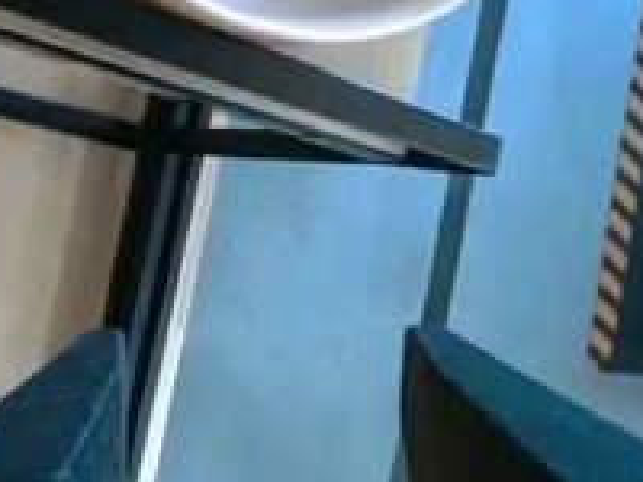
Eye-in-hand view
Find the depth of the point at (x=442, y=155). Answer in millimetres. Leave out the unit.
289
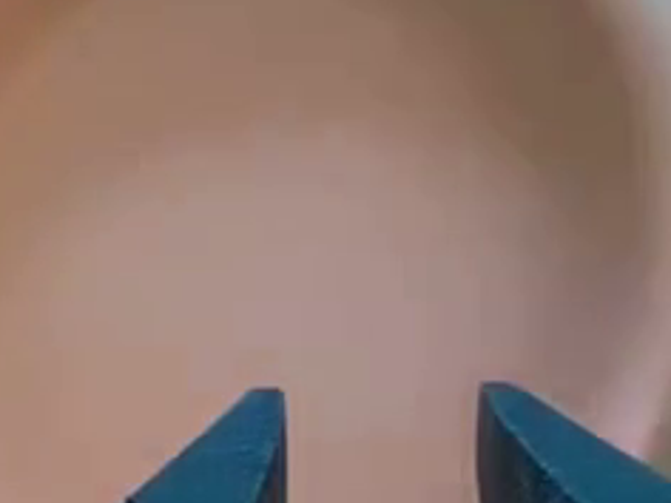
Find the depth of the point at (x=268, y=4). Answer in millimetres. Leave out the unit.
190
